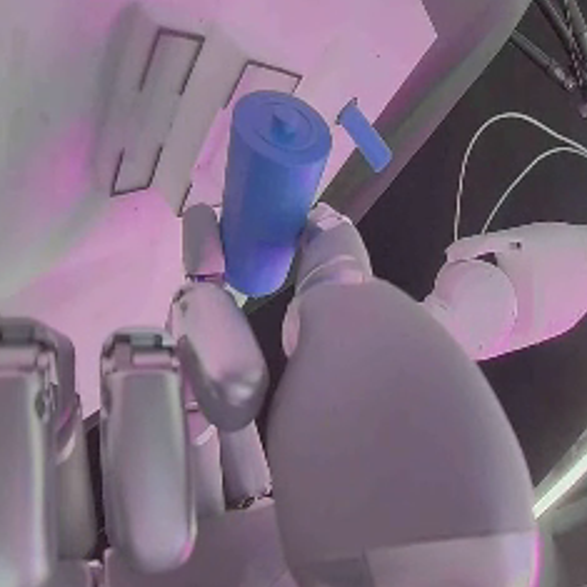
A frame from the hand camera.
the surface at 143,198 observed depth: 15 cm.
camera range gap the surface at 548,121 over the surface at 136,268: 34 cm.
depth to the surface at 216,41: 10 cm.
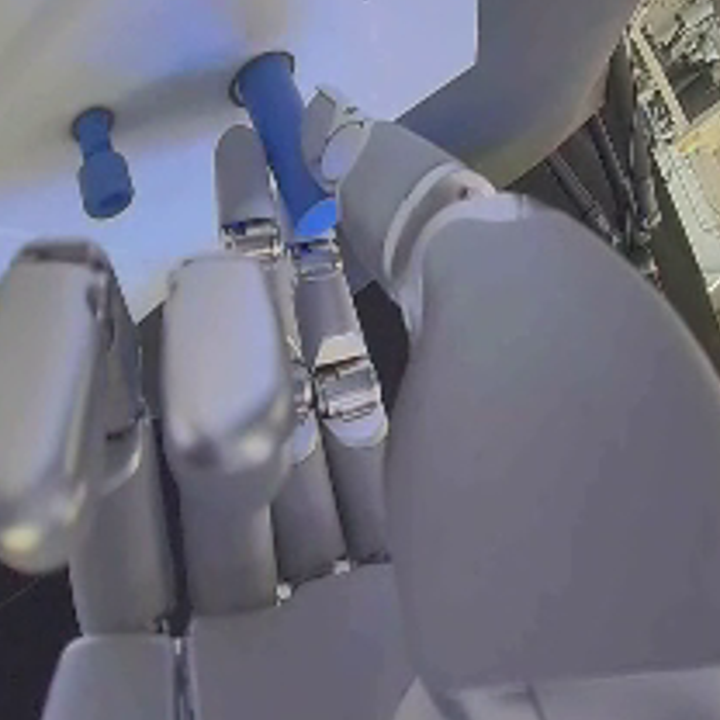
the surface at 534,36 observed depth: 23 cm.
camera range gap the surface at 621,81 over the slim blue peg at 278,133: 37 cm.
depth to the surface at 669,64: 255 cm.
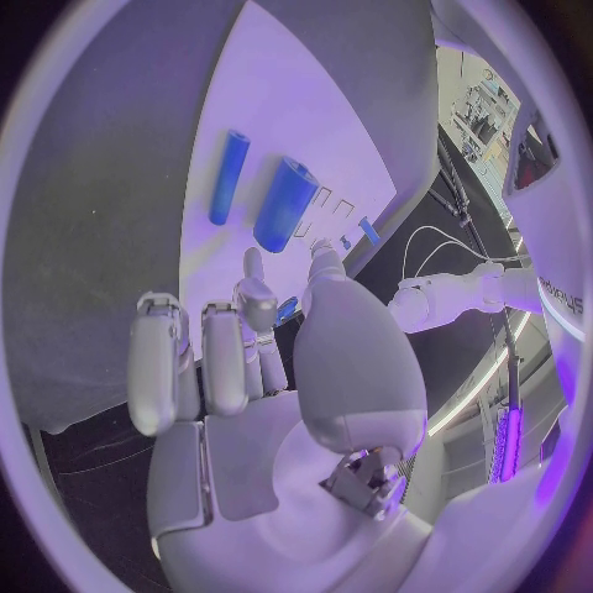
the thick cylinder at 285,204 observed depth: 12 cm.
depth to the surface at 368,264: 71 cm.
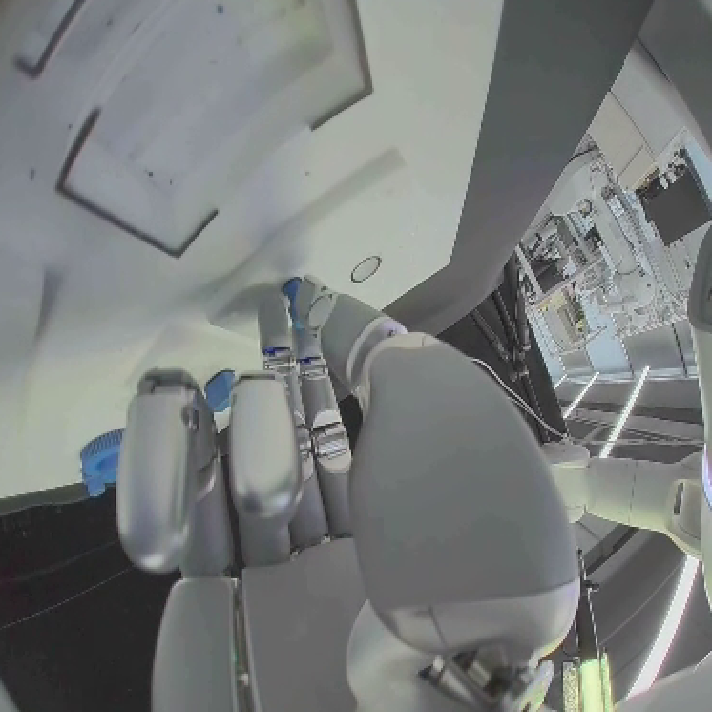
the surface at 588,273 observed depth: 227 cm.
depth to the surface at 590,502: 29 cm.
